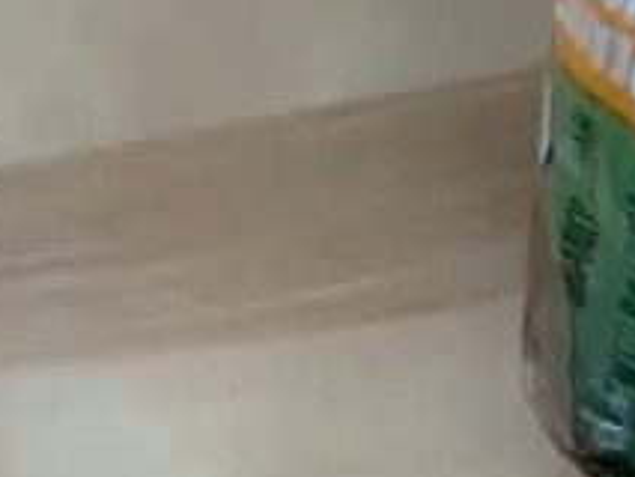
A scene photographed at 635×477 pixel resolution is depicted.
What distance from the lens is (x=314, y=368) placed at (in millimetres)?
117

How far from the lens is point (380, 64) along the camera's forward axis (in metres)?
0.094

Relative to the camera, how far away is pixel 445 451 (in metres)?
0.121

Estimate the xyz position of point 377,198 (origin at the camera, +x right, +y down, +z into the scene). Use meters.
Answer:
(0.006, -0.004, 0.103)

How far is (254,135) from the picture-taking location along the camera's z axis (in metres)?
0.101

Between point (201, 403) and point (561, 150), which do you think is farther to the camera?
point (201, 403)

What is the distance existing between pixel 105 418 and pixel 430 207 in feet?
0.169

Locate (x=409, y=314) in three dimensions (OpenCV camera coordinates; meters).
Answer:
(0.011, 0.009, 0.110)

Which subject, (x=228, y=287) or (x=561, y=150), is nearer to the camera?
(x=561, y=150)

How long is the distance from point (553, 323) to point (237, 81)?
3.9cm

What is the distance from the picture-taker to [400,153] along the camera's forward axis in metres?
0.099

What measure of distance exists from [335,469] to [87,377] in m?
0.032

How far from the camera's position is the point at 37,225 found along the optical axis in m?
0.112

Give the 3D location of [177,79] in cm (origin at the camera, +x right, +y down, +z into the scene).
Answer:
(-1.2, -1.5, 10.0)

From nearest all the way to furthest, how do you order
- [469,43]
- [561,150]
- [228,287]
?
[561,150], [469,43], [228,287]

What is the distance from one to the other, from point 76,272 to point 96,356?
0.012 meters

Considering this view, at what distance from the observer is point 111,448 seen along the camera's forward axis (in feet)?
0.426

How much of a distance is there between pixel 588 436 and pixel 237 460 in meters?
0.058

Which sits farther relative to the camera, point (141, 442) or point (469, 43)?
point (141, 442)

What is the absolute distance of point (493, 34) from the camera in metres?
0.090

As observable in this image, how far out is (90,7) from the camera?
9.7 centimetres

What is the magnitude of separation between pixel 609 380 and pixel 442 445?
1.85 inches

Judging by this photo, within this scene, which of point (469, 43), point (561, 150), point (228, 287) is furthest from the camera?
point (228, 287)
